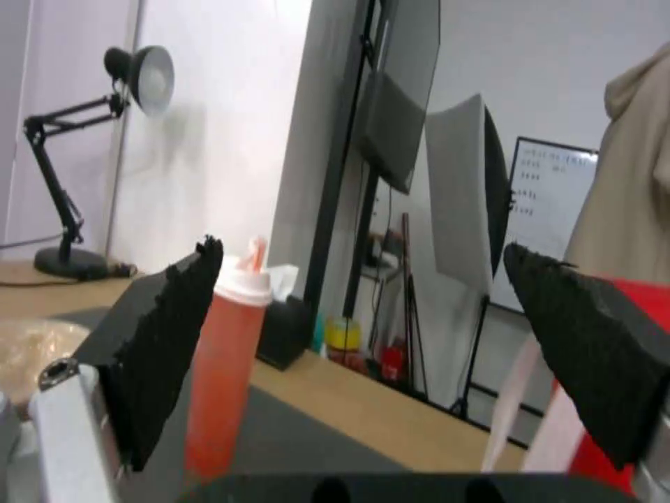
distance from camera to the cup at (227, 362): 0.366 m
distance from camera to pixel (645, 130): 0.861 m
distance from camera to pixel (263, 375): 0.656 m
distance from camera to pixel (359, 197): 1.322 m
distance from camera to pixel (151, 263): 0.971 m
